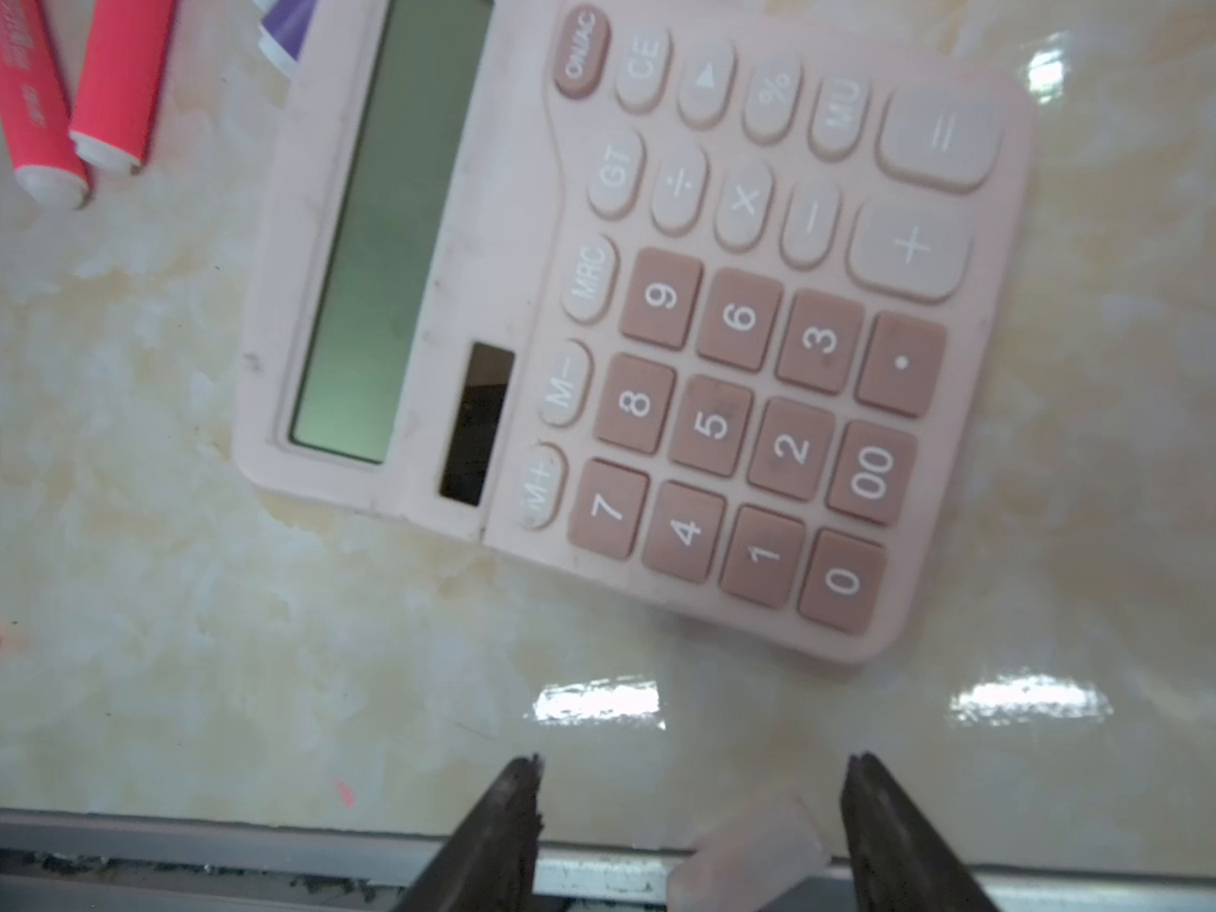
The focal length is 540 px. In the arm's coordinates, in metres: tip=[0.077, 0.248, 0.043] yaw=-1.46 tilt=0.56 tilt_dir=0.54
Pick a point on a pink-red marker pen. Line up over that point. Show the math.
Pink-red marker pen: at (50, 168)
Where the gripper would land: (722, 710)
Gap right in the image ≈ -0.212 m
Gap up in the image ≈ 0.147 m
Image right, in the arm's axes = (cos(yaw), sin(yaw)) = (cos(-1.46), sin(-1.46)) = (0.111, -0.994)
Image up, in the arm's axes = (-sin(yaw), cos(yaw)) = (0.994, 0.111)
Move = gap right · image right + gap up · image up = -0.212 · (0.111, -0.994) + 0.147 · (0.994, 0.111) = (0.123, 0.227) m
Goal = tip + move = (0.077, 0.248) + (0.123, 0.227) = (0.200, 0.475) m
Distance to move = √(0.123² + 0.227²) = 0.258 m
Already lined up (within 0.02 m)? 0.258 ≥ 0.02, so no
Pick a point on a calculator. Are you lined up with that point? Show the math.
Calculator: at (637, 248)
Where the gripper would land: (722, 710)
Gap right in the image ≈ -0.013 m
Gap up in the image ≈ 0.097 m
Image right, in the arm's axes = (cos(yaw), sin(yaw)) = (cos(-1.46), sin(-1.46)) = (0.111, -0.994)
Image up, in the arm's axes = (-sin(yaw), cos(yaw)) = (0.994, 0.111)
Move = gap right · image right + gap up · image up = -0.013 · (0.111, -0.994) + 0.097 · (0.994, 0.111) = (0.095, 0.024) m
Goal = tip + move = (0.077, 0.248) + (0.095, 0.024) = (0.172, 0.272) m
Distance to move = √(0.095² + 0.024²) = 0.098 m
Lined up (within 0.02 m)? 0.098 ≥ 0.02, so no
